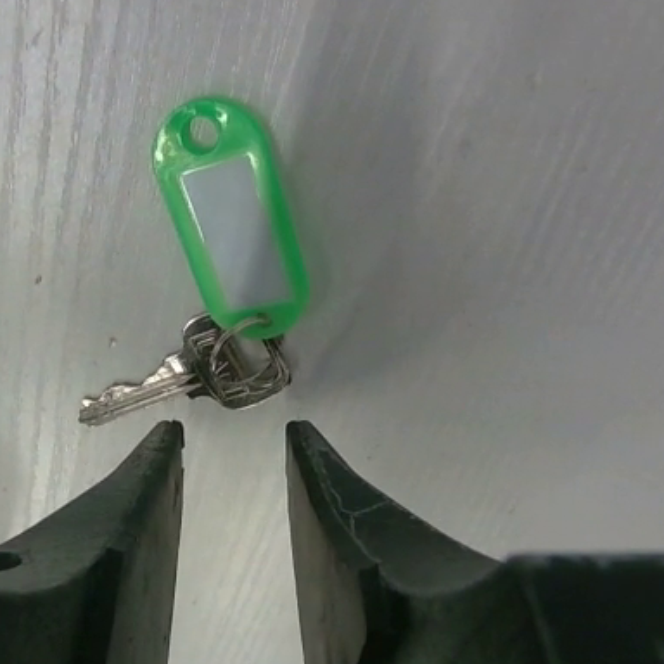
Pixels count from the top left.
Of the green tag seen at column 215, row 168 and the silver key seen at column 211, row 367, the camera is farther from the silver key.
